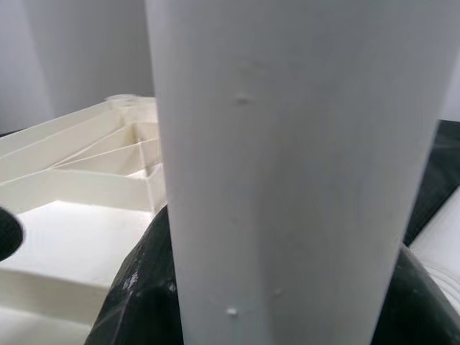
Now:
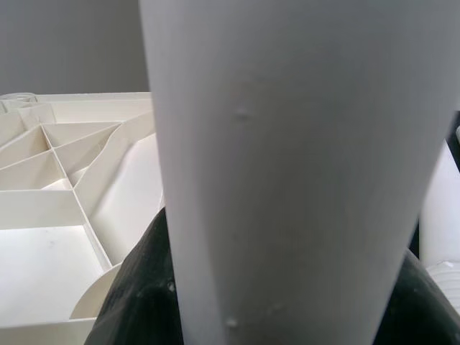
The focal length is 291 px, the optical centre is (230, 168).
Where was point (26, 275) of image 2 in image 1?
[98, 245]
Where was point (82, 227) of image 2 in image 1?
[149, 214]
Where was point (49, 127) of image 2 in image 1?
[141, 124]
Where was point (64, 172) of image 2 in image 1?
[144, 163]
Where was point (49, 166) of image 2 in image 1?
[134, 157]
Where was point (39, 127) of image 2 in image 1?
[133, 124]
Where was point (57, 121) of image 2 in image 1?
[149, 120]
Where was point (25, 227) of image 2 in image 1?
[106, 206]
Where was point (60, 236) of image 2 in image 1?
[130, 219]
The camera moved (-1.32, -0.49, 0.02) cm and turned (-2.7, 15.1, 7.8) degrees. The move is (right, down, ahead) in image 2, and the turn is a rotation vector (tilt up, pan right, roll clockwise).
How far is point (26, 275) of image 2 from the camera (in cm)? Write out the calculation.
Same point in image 1: (98, 245)
Lens distortion: small
Without the rotation = (98, 245) rotated by (2.7, -15.1, -7.8) degrees = (7, 268)
Shift in x = 7 - 26 = -19 px
Pixels from centre = 7 - 230 = -223 px
Depth = (focal length * move right - pixels from centre * move ahead) / shift = (291 * (-1.32) - (-223) * 0.02) / (-19) = (-384.12 - (-4.46)) / (-19) = -379.66 / (-19) = 20.0 cm
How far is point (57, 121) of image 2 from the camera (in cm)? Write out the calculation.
Same point in image 1: (149, 120)
Lens distortion: small
Without the rotation = (149, 120) rotated by (2.7, -15.1, -7.8) degrees = (49, 118)
Shift in x = 49 - 57 = -8 px, too small to triangulate
Estimated depth ~ 46.9 cm
